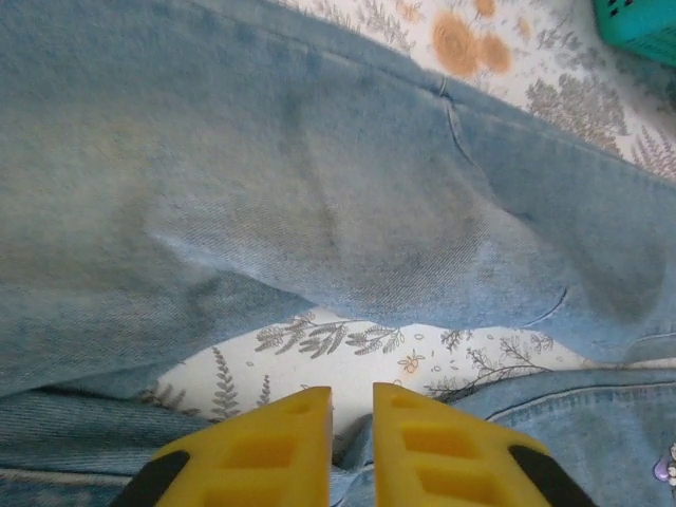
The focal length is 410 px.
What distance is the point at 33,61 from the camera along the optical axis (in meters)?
0.161

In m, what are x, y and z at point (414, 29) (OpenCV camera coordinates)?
(0.048, -0.148, 0.268)

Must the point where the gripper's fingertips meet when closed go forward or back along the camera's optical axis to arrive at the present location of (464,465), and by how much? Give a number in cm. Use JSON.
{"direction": "back", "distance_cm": 3.3}

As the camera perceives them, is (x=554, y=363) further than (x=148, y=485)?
Yes

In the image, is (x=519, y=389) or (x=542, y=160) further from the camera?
(x=542, y=160)

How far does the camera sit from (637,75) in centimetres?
42.0

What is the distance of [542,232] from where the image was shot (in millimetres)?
307

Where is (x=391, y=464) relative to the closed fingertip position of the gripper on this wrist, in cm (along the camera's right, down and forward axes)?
(0.6, -0.3, -3.3)

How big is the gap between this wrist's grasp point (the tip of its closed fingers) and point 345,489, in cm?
13.0

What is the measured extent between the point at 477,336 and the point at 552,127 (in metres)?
0.191

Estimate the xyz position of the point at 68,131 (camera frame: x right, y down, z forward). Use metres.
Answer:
(-0.110, -0.050, 0.164)

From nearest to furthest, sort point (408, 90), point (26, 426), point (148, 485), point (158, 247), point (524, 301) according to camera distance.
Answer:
1. point (148, 485)
2. point (26, 426)
3. point (158, 247)
4. point (524, 301)
5. point (408, 90)

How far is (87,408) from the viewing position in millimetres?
141

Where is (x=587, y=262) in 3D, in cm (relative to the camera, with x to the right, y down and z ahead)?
(19.9, 0.7, 32.9)

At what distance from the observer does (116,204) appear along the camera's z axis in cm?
17.0

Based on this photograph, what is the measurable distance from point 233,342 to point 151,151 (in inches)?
3.63

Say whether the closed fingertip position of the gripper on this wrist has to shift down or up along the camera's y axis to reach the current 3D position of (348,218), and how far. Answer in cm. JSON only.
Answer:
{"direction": "up", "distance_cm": 5.0}

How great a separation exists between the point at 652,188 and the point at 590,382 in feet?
0.705

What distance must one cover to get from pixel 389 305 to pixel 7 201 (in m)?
0.153

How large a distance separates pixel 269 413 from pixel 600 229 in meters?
0.362

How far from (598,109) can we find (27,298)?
442 mm

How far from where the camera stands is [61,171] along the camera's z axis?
0.530ft

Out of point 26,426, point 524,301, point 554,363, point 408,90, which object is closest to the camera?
point 26,426

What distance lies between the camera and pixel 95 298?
156mm

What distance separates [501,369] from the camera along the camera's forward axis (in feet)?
0.895

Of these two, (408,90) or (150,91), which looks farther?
(408,90)

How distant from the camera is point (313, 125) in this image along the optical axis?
0.219m
